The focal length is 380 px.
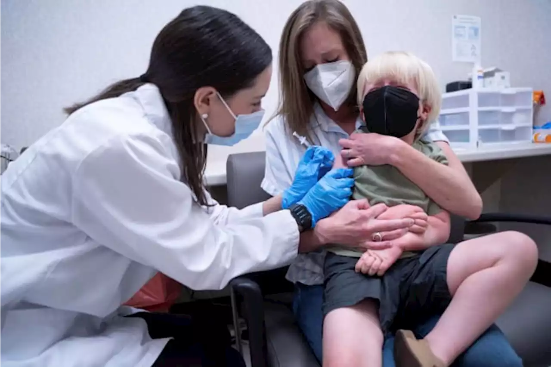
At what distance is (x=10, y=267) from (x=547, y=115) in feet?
9.87

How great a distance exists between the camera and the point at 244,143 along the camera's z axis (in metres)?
1.94

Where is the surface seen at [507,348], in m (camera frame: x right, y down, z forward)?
(0.53, 0.38, 0.87)

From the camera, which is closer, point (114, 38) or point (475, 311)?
point (475, 311)

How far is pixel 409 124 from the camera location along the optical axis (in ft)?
3.69

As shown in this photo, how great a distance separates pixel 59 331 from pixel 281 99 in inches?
38.1

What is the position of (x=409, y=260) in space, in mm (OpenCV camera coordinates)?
(368, 213, 1042)

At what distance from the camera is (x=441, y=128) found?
2.18 m

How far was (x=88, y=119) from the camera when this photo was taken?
86cm

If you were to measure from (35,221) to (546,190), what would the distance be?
2.72m

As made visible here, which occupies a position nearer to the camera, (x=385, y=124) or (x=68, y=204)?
(x=68, y=204)

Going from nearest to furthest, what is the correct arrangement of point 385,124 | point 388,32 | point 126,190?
1. point 126,190
2. point 385,124
3. point 388,32

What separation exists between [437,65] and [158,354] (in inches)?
87.3

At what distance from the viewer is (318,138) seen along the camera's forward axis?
1.33 metres

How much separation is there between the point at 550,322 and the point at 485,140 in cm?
124

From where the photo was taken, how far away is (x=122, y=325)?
985 mm

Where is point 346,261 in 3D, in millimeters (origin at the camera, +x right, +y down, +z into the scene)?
(201, 220, 1069)

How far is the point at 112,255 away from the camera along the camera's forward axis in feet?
3.00

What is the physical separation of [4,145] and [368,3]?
6.55 feet

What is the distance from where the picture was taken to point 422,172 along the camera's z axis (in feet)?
3.54

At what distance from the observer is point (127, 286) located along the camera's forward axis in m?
0.97

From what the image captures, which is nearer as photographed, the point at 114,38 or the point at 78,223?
the point at 78,223

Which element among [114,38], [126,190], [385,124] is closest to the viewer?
[126,190]
